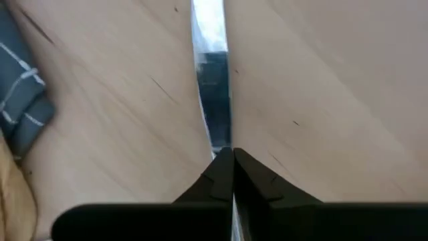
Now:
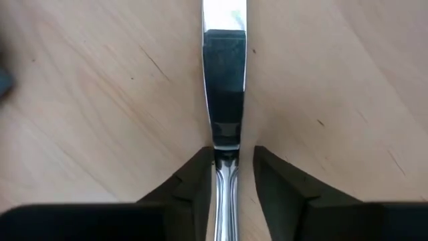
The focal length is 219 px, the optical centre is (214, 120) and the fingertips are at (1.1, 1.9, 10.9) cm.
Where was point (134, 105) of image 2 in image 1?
[147, 122]
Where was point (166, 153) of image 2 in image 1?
[176, 158]
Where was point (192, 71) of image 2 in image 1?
[189, 91]
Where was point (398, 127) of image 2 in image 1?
[359, 124]
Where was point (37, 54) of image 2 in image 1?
[72, 88]
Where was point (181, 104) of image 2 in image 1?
[183, 118]
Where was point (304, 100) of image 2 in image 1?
[280, 106]
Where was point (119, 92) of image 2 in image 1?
[135, 112]
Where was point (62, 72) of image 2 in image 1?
[91, 100]
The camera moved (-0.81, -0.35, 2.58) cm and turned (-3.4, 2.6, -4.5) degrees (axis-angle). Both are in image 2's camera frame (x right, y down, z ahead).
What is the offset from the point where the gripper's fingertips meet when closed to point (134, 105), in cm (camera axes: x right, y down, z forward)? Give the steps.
Match in image 1: (147, 122)
Lens distortion: small
Without the rotation = (147, 122) rotated by (3.4, -2.6, 4.5) degrees = (136, 103)
Disparity in x = 136 - 134 = 2 px, too small to triangulate
Estimated depth ≈ 10.2 cm
Right of the camera = (x - centre x) · depth / focal length = (134 - 214) · 10.2 / 219 = -3.7 cm
Down from the camera = (y - centre y) · depth / focal length = (105 - 120) · 10.2 / 219 = -0.7 cm
From the fingertips = (right, down, depth) - fingertips = (-3.7, -0.7, 10.2) - (1.1, 1.9, 10.9) = (-4.8, -2.6, -0.7) cm
Would the fingertips close on that exact spot? no
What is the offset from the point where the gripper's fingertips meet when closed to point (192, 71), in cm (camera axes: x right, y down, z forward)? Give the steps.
Match in image 1: (189, 91)
Lens distortion: small, but there's too little parallax to triangulate reliably
Estimated depth ≈ 9.7 cm
Right of the camera = (x - centre x) · depth / focal length = (192 - 214) · 9.7 / 219 = -1.0 cm
Down from the camera = (y - centre y) · depth / focal length = (71 - 120) · 9.7 / 219 = -2.2 cm
From the fingertips = (right, down, depth) - fingertips = (-1.0, -2.2, 9.7) - (1.1, 1.9, 10.9) = (-2.1, -4.1, -1.2) cm
Would the fingertips close on that exact spot? no
